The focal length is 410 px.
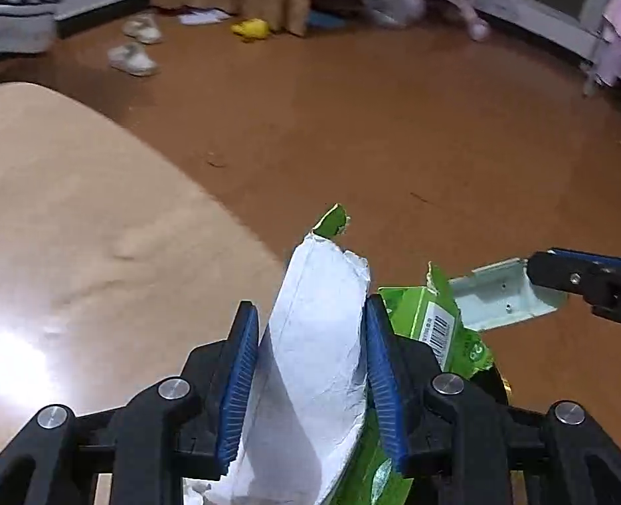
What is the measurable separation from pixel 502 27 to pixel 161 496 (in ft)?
10.89

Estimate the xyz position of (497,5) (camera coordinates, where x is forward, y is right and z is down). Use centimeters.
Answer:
(240.8, 141.8, -179.9)

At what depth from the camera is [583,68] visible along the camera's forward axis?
2302 millimetres

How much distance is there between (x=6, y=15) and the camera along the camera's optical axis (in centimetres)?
64.7

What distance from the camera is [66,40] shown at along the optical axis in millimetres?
1447

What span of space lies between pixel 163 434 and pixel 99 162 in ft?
0.98

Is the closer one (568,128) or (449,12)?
(568,128)

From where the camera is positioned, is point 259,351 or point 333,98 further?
point 333,98

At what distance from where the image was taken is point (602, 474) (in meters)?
0.05

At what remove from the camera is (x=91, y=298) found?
0.23 m

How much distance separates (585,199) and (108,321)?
146.7 centimetres

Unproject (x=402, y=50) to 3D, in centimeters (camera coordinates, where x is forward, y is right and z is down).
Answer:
(179.4, 45.7, -98.3)

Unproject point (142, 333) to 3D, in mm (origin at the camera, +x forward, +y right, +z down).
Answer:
(218, -96, 48)

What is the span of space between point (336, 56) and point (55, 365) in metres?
1.69

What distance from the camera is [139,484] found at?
0.06 meters

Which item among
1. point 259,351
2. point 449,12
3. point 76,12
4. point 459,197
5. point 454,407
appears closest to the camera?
point 454,407

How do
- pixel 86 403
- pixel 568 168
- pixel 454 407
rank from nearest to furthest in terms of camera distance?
pixel 454 407 → pixel 86 403 → pixel 568 168

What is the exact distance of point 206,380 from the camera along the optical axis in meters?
0.09

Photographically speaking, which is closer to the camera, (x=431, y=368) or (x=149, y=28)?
(x=431, y=368)

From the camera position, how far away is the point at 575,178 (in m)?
1.26

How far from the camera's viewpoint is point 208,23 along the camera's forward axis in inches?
66.51

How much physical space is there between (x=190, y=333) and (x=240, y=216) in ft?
2.27

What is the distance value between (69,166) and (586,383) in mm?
983
